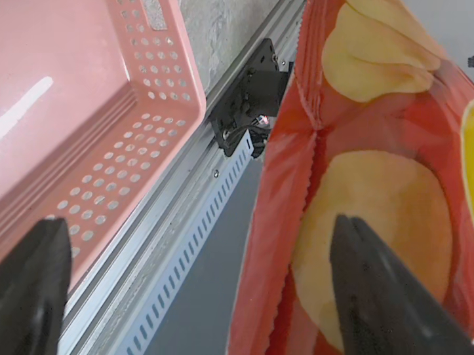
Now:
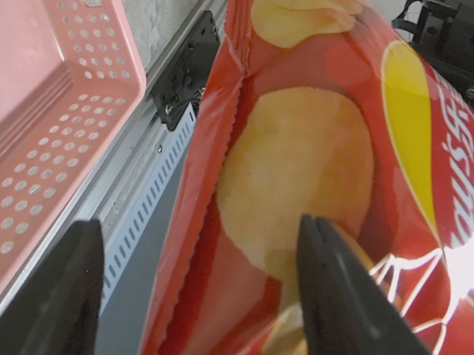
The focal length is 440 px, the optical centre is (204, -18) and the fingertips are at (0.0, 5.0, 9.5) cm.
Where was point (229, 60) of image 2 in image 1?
[298, 107]
